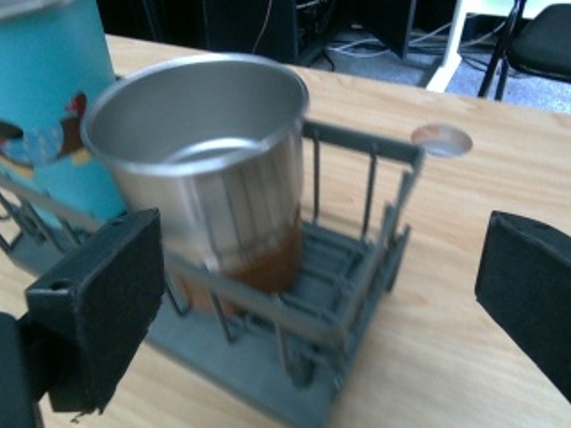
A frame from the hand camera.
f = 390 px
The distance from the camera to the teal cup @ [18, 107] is 15.2cm.
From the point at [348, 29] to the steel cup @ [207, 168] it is 229.7cm.
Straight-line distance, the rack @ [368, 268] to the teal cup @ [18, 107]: 14.8cm.
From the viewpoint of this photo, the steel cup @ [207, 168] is 11.2cm away.
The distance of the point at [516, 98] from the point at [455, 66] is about 30.7cm.
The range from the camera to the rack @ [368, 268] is 12.1cm.
